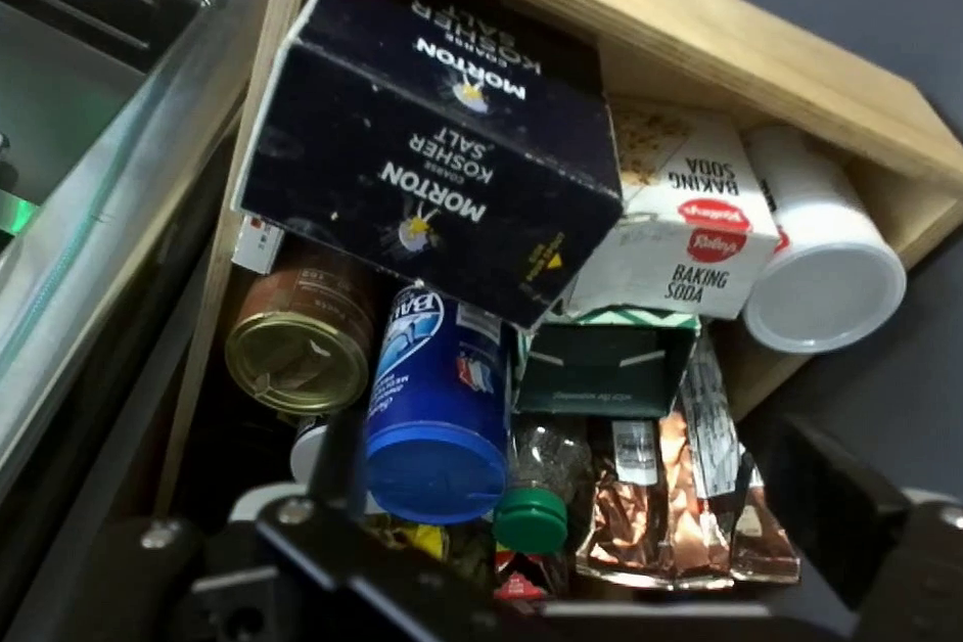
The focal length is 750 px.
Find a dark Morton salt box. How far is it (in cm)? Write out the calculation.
Pixel: (431, 157)
Endpoints: (276, 66), (623, 211)
Size in the image = sqrt((623 - 276)^2 + (211 - 66)^2) = 376 px
Actual size: about 13.0 cm
Distance from the camera = focal length * actual size / size in the image = 750 * 13.0 / 376 = 25.9 cm
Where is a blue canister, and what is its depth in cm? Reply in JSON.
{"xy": [437, 414], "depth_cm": 34.2}
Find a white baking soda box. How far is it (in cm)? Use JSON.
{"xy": [675, 215], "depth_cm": 33.4}
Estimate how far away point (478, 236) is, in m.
0.285
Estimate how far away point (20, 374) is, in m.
0.331
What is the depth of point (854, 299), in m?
0.356
